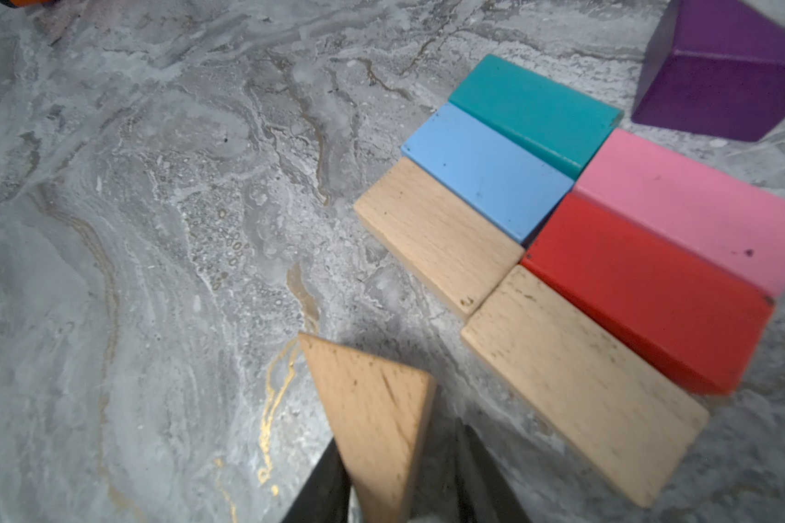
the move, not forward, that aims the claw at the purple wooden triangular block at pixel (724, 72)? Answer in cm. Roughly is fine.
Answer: Right 10 centimetres, up 10 centimetres
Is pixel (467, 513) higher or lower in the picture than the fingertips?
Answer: Lower
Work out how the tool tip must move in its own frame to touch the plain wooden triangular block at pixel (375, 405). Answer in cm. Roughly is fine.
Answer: Left 1 centimetre, up 2 centimetres, back 1 centimetre
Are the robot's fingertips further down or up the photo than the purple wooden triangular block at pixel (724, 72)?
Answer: Down
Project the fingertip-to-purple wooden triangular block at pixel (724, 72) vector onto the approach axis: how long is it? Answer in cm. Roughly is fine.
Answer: 5 centimetres
